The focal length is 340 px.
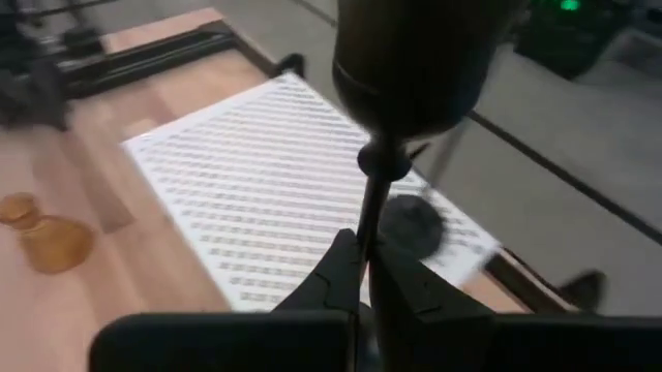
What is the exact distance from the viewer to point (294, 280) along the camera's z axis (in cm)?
27.2

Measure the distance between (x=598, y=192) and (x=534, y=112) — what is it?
2.043 feet

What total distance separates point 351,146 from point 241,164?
0.387ft

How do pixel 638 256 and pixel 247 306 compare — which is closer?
pixel 247 306

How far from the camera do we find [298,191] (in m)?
0.327

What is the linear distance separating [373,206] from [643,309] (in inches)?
71.50

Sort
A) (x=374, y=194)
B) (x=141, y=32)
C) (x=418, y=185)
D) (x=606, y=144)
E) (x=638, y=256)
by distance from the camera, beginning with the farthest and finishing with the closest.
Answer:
(x=606, y=144)
(x=638, y=256)
(x=141, y=32)
(x=418, y=185)
(x=374, y=194)

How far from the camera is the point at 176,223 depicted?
295 mm

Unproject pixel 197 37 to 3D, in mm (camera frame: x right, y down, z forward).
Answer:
(-274, -308, 686)

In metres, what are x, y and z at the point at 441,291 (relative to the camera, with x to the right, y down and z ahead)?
(0.021, 0.020, 0.066)

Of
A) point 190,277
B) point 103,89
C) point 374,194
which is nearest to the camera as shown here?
point 374,194

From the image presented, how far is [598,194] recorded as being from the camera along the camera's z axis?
1695mm

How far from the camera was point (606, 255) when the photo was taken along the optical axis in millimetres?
1478

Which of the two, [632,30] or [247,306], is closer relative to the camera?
[247,306]

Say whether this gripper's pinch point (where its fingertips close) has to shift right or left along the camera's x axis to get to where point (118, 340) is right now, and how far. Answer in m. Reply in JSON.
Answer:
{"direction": "left", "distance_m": 0.033}

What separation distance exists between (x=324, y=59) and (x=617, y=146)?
1.819m

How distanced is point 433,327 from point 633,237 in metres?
2.051

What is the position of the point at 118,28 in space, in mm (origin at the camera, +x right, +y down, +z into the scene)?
(-1423, -1071, 2240)

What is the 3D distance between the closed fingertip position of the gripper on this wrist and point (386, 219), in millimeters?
197

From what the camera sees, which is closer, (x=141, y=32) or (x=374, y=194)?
(x=374, y=194)

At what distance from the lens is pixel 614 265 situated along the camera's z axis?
1.455 meters

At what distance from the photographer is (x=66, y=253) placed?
0.394m

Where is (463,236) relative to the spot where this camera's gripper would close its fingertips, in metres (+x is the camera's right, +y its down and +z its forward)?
(0.111, 0.025, 0.202)

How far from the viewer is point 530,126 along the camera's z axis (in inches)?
77.75

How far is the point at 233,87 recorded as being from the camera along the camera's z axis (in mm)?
628

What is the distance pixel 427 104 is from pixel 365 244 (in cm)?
4.2

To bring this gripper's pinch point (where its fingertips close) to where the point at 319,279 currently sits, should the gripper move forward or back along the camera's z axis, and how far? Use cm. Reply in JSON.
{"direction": "back", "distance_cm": 3.7}
